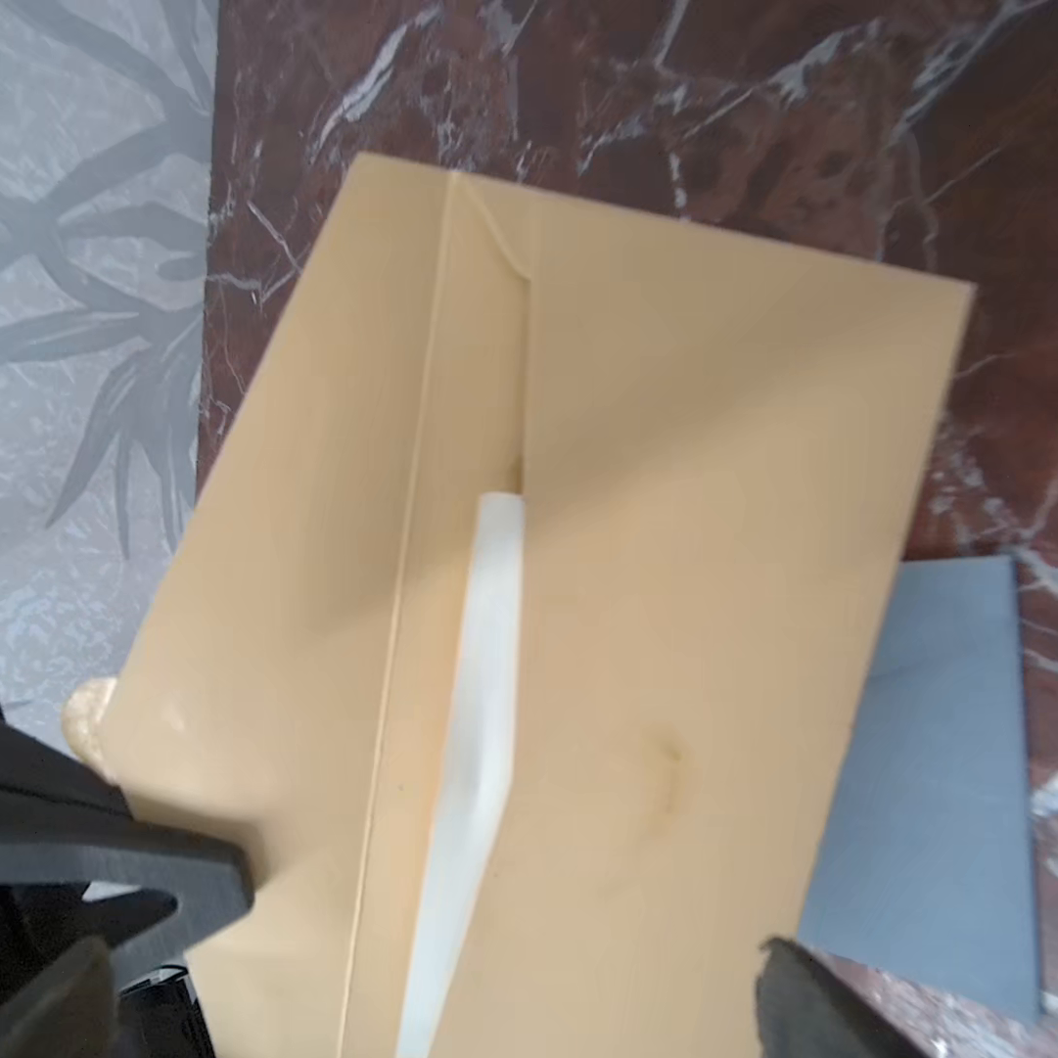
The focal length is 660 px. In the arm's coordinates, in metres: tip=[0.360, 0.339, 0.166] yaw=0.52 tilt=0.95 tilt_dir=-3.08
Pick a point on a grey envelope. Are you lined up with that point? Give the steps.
Grey envelope: at (918, 902)
Where the gripper would land if lowered vertically: (721, 817)
Offset right in the picture: about 0.016 m
Offset up in the picture: about -0.038 m
Picture right, in the arm's axes = (cos(yaw), sin(yaw)) = (cos(0.52), sin(0.52)) = (0.868, 0.497)
Picture up, in the arm's axes = (-sin(yaw), cos(yaw)) = (-0.497, 0.868)
Move = offset right * picture right + offset up * picture up = 0.016 * (0.868, 0.497) + (-0.038) * (-0.497, 0.868) = (0.033, -0.025) m
Goal = tip + move = (0.360, 0.339) + (0.033, -0.025) = (0.393, 0.314) m
Distance to move = sqrt(0.033^2 + (-0.025)^2) = 0.041 m
Lined up (within 0.02 m)? 0.041 >= 0.02, so no
